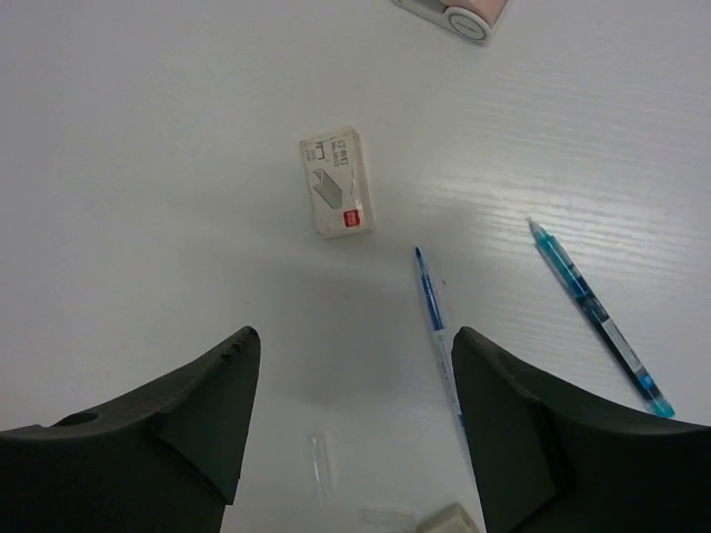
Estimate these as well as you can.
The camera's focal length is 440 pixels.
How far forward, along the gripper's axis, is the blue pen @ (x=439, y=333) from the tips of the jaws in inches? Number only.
2.0
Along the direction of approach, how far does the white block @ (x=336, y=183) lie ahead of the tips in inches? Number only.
4.2
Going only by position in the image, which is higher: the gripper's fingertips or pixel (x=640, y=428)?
The gripper's fingertips
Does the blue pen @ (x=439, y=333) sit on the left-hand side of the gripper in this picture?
No
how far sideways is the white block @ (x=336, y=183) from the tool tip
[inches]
0.4 left
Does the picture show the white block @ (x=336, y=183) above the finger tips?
Yes
